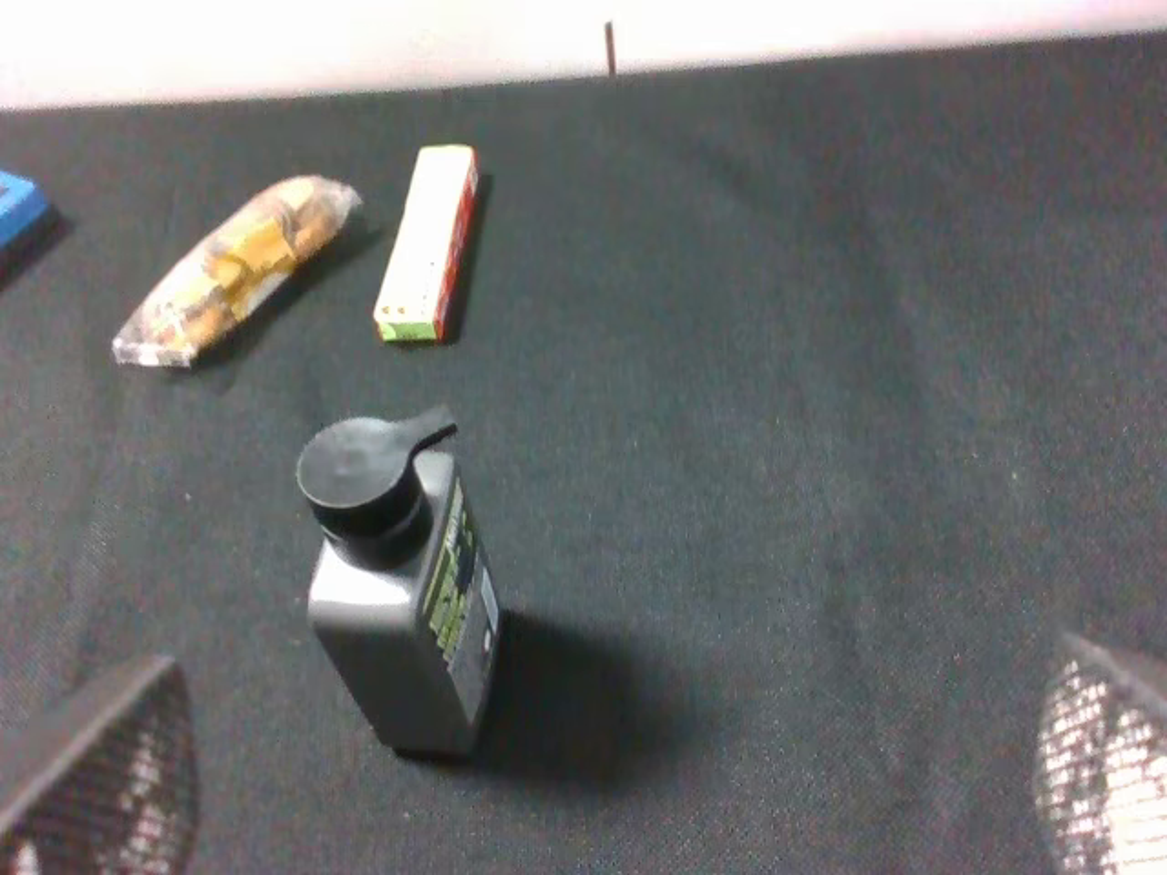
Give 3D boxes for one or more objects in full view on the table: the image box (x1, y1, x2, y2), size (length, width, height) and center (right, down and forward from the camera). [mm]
gray plastic bottle: [297, 407, 501, 757]; [61, 38, 135]; [-56, 52, 367] mm

